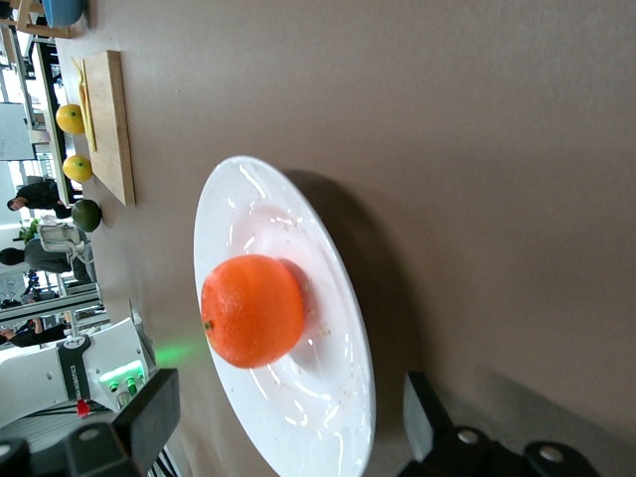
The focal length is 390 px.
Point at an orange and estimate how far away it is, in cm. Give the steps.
Location: (252, 317)
Opposite edges: (246, 256), (258, 365)
Size in the image = √((258 − 246)² + (365 − 256)²) = 110 px
Physical size ≈ 6.9 cm
Distance from the camera = focal length × physical size / size in the image = 390 × 6.9 / 110 = 24.5 cm
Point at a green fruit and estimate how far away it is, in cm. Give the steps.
Location: (84, 213)
Opposite edges: (76, 225), (97, 204)
Size in the image = √((97 − 76)² + (225 − 204)²) = 30 px
Physical size ≈ 7.3 cm
Distance from the camera = focal length × physical size / size in the image = 390 × 7.3 / 30 = 94.9 cm
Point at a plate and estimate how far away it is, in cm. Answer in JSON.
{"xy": [303, 407], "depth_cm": 27.3}
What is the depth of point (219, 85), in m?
0.32
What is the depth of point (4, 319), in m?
1.23
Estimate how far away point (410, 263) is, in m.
0.19
